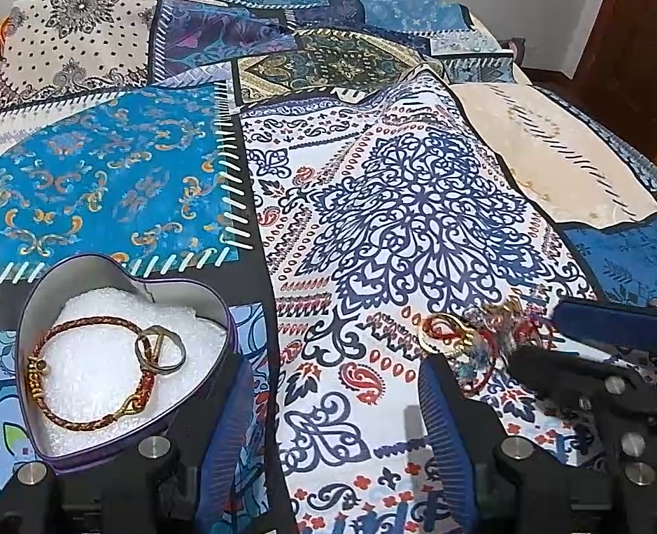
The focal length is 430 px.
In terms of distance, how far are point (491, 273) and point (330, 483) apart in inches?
4.65

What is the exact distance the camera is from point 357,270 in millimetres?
182

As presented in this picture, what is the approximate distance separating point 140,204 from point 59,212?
0.057 metres

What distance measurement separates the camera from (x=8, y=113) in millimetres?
403

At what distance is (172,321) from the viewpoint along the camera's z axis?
0.180 metres

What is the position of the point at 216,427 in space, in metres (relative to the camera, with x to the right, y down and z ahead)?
(-0.024, 0.035, 0.086)

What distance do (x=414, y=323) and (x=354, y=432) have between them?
5.1 centimetres

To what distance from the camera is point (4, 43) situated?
404mm

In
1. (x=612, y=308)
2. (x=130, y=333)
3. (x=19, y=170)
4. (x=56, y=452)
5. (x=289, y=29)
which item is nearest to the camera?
(x=56, y=452)

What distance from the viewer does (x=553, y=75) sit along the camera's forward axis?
192.8 centimetres

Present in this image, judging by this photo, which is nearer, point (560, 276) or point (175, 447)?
point (175, 447)

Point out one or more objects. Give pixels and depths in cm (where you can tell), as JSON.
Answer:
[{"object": "heart-shaped tin", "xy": [56, 287], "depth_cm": 17.5}, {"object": "patchwork bedspread", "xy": [404, 197], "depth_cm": 20.8}, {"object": "plain metal bangle", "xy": [159, 348]}]

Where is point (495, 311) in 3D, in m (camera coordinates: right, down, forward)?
(0.072, 0.020, 0.176)

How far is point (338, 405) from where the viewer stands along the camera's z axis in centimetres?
14.5

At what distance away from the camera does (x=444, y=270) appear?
186mm

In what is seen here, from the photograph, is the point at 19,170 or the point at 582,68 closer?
the point at 19,170

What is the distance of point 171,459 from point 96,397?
0.328ft

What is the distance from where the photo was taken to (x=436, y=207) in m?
0.205
